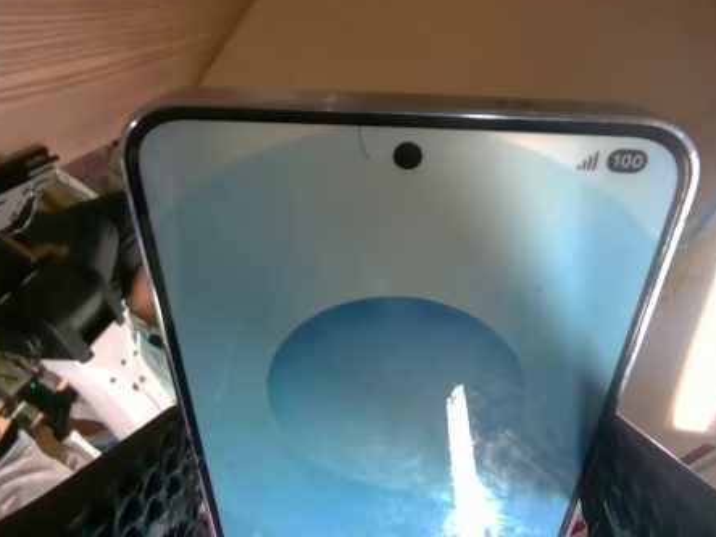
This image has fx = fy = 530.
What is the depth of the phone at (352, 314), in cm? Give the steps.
Physical size: about 7.0 cm
Endpoints: (160, 314), (647, 314)
Size in pixels = 647 - 160 = 487 px
Distance from the camera = focal length * physical size / size in pixels = 530 * 7.0 / 487 = 7.6 cm
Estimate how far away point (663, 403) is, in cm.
220.6
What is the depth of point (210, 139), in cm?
6.4
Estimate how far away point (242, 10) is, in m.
0.804
